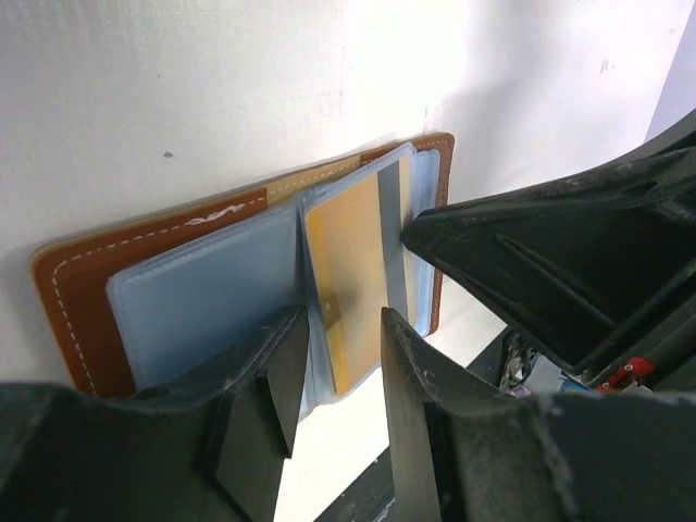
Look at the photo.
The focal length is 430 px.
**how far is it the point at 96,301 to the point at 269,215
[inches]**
roughly 2.0 inches

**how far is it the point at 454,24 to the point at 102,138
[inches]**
roughly 5.3 inches

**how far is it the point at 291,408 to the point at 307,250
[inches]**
roughly 1.9 inches

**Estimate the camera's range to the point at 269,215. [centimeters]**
12.4 centimeters, roughly.

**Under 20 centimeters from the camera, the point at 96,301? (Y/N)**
Y

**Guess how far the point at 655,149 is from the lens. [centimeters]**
It's 14.7 centimeters away.

